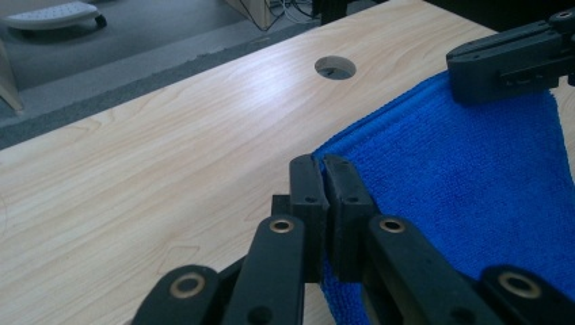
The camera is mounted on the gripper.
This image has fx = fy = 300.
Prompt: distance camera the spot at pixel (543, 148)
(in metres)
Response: 0.160 metres.

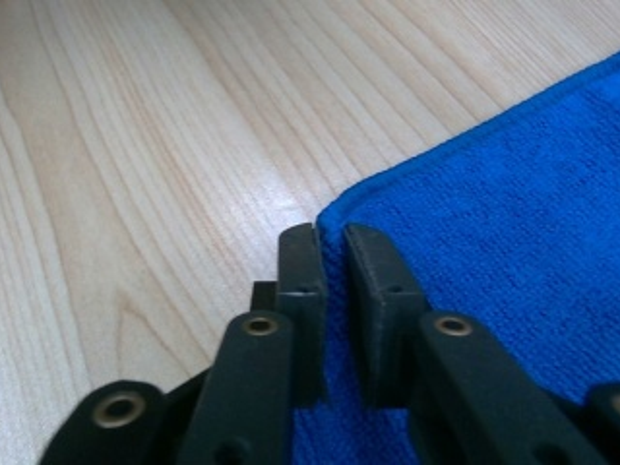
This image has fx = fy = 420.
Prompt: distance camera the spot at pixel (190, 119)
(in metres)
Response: 0.138 metres.

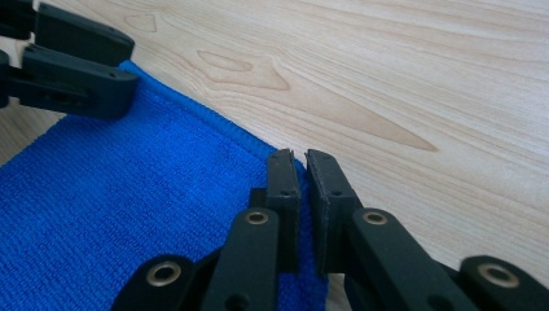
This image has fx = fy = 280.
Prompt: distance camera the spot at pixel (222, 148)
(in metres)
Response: 0.107 metres.

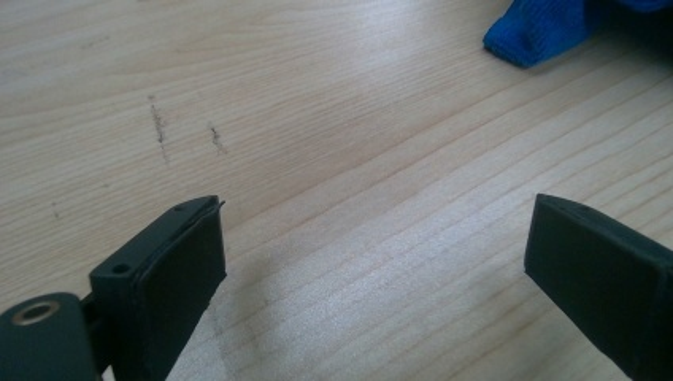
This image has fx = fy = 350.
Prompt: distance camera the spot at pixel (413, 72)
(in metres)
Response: 0.155 metres.

